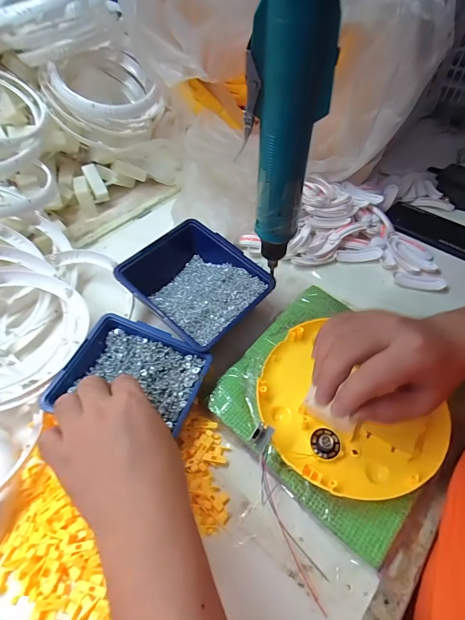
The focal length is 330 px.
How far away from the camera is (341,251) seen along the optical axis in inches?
20.41

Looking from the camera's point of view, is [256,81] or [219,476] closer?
[256,81]

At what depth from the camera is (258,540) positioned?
1.026ft

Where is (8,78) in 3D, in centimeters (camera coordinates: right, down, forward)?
(-36.4, -37.9, 52.5)

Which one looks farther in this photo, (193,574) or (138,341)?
(138,341)

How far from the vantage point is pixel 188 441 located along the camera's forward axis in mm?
357

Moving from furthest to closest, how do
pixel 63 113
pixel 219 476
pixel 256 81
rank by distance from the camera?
pixel 63 113 → pixel 219 476 → pixel 256 81

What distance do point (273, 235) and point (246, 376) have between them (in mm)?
196

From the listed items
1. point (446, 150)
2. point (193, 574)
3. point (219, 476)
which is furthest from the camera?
point (446, 150)

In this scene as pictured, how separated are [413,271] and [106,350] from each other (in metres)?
0.44

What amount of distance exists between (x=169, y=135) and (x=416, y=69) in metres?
0.40

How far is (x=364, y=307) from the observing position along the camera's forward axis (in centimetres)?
46.6

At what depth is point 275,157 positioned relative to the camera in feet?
0.67

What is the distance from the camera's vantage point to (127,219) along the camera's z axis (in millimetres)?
614

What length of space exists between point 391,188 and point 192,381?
0.50 m

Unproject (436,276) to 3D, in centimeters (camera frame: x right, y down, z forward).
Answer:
(30.0, -5.1, 48.1)

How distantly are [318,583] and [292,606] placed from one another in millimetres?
27

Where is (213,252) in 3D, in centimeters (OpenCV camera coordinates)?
(-2.7, -8.5, 47.7)

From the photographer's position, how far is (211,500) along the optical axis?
12.83 inches

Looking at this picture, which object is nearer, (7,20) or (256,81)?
(256,81)

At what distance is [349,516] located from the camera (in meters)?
0.31

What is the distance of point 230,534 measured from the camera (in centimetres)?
31.6

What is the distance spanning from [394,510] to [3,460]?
37.9 centimetres
